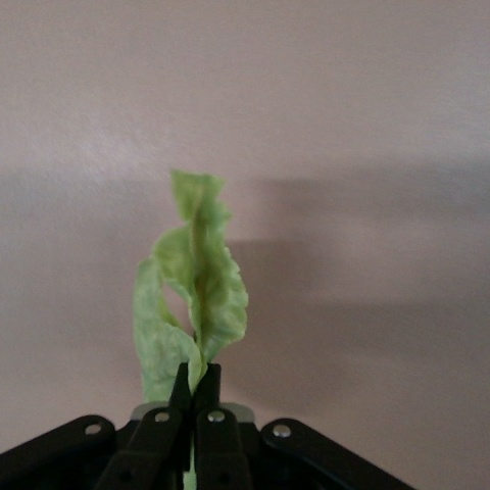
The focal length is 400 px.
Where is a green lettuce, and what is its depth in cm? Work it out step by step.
Location: (190, 260)
Edge pixels: (190, 174), (190, 388)
Size in pixels = 388 - 174 = 214 px
Actual size ~ 7.8 cm
Distance = focal length * actual size / size in pixels = 400 * 7.8 / 214 = 14.6 cm
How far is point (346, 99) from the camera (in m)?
0.215
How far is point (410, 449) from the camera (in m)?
0.247
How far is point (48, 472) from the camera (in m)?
0.095
